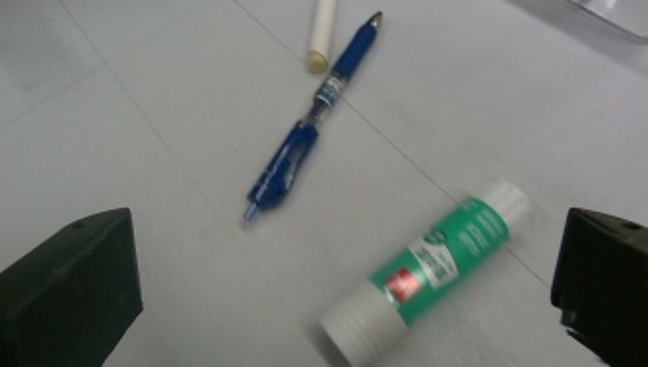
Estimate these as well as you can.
Estimate how far the blue pen seen at 311,123 lies from the glue stick seen at 423,268 in the physical scene. In inches, please. Roughly is fine. Leave out the unit.

4

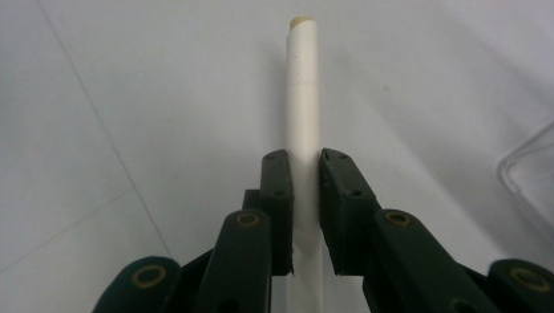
Estimate how far the white pen seen at 303,78 lies from the surface at 126,220 in the physical scene. In inches, please. Roughly is fine. Leave out the unit.

4

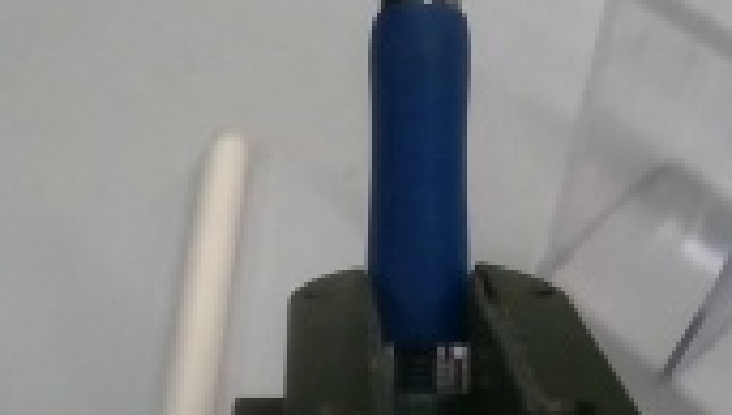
Estimate how far the surface at 614,220 lies from the blue pen seen at 417,168 in the physical scene. In inches, please. Roughly is fine. Leave out the unit.

5

